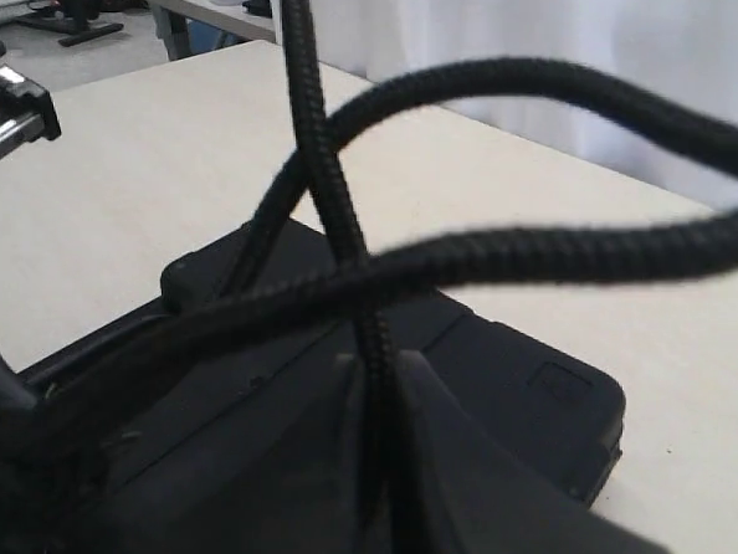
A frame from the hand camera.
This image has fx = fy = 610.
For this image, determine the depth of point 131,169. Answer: ~20.2 in.
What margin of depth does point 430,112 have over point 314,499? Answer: ~21.6 in.
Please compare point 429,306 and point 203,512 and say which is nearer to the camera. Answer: Point 203,512.
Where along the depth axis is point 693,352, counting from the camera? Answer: ~13.6 in.
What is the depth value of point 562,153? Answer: ~21.3 in.
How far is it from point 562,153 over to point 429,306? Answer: ~12.6 in.
